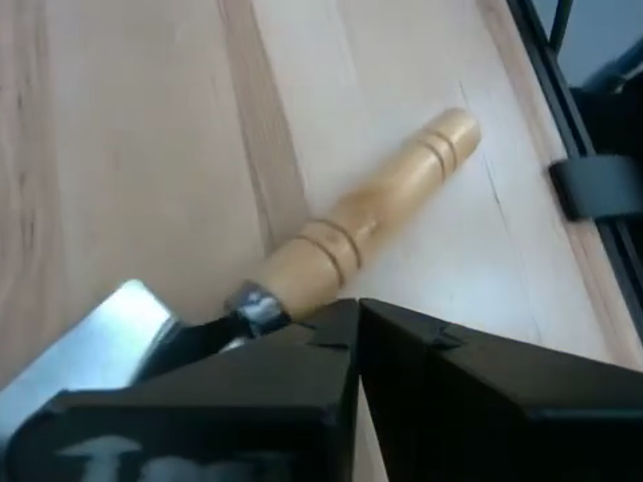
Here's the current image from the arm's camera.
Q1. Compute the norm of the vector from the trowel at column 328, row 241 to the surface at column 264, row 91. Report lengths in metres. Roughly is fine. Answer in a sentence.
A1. Measured point to point, the trowel at column 328, row 241 and the surface at column 264, row 91 are 0.05 m apart.

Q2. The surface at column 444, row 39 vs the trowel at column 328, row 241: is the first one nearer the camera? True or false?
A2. false

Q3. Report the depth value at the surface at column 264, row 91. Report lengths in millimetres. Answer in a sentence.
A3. Along the camera's viewing axis, the surface at column 264, row 91 is 125 mm out.

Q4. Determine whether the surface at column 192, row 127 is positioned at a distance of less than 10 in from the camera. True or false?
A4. true

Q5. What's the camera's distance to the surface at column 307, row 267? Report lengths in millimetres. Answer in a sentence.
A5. From the lens, the surface at column 307, row 267 is about 102 mm away.

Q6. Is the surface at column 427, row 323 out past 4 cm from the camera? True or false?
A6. true

